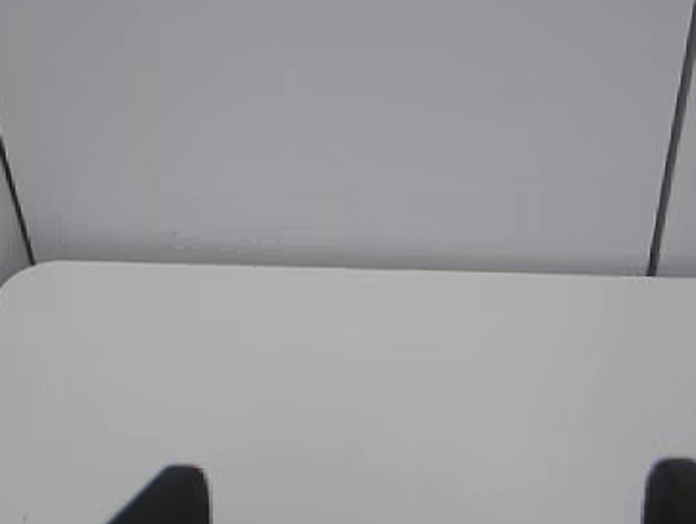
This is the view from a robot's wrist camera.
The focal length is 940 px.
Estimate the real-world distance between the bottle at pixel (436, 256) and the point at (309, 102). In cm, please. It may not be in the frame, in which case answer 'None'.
None
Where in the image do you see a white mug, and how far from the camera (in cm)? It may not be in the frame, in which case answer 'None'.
None
Is the point at (252, 173) nearer than 30 centimetres to the camera or not?
No.
